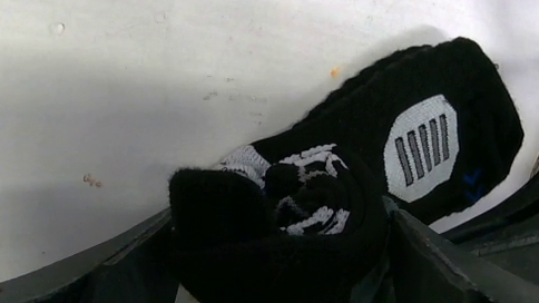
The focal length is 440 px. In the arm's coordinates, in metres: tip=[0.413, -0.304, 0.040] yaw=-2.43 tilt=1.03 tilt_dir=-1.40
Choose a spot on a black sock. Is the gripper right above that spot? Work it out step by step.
Black sock: pixel (439, 107)
Going straight down, the gripper lands at: (286, 217)
Gap right in the image ≈ 0.091 m
Gap up in the image ≈ 0.043 m
Image right, in the arm's axes = (cos(yaw), sin(yaw)) = (cos(-2.43), sin(-2.43)) = (-0.757, -0.653)
Image up, in the arm's axes = (-sin(yaw), cos(yaw)) = (0.653, -0.757)
Move = gap right · image right + gap up · image up = 0.091 · (-0.757, -0.653) + 0.043 · (0.653, -0.757) = (-0.041, -0.092) m
Target = tip + move = (0.413, -0.304) + (-0.041, -0.092) = (0.372, -0.396) m
Distance to move = √((-0.041)² + (-0.092)²) = 0.101 m
Lined up (within 0.02 m)? 0.101 ≥ 0.02, so no
